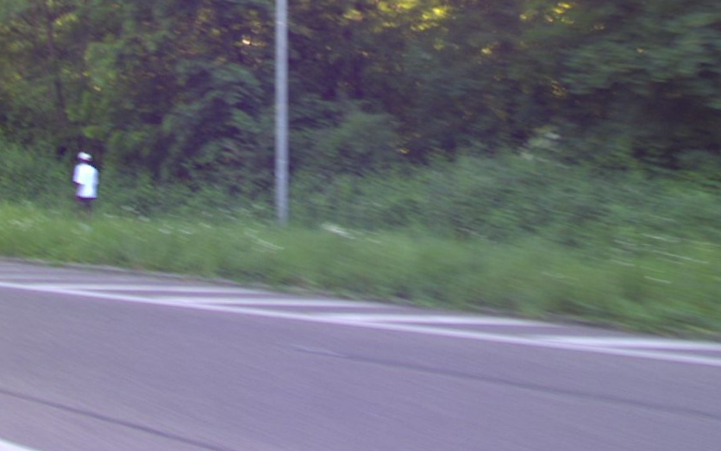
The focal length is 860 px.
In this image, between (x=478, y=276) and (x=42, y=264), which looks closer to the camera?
(x=478, y=276)

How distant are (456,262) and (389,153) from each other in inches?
360

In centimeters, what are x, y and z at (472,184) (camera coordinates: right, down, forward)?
(198, -73, 1597)

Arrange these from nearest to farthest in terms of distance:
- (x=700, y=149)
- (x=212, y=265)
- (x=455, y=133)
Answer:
1. (x=212, y=265)
2. (x=700, y=149)
3. (x=455, y=133)

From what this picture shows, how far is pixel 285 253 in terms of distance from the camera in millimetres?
11779

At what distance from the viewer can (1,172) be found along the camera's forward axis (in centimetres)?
2350

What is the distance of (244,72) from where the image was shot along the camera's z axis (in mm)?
20090

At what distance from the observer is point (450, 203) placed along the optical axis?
52.1ft

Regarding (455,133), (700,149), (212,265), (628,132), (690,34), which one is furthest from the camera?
(455,133)

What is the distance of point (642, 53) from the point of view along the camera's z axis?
52.0 ft

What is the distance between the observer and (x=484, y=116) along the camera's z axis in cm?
2124

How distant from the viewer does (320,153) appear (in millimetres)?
19109

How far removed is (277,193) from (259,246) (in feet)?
24.8

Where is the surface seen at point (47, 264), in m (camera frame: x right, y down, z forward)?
(-4.78, 0.59, 12.78)

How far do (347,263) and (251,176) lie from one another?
901 cm

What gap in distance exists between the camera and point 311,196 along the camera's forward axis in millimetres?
18480

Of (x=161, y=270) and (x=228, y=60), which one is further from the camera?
(x=228, y=60)

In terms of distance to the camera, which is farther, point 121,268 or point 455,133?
point 455,133

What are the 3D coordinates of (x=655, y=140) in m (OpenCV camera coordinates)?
(5.98, -1.75, 18.52)

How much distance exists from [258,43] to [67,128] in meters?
7.82

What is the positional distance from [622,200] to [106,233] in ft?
26.5

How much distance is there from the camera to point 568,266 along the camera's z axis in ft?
32.4

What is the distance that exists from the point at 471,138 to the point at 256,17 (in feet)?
21.4
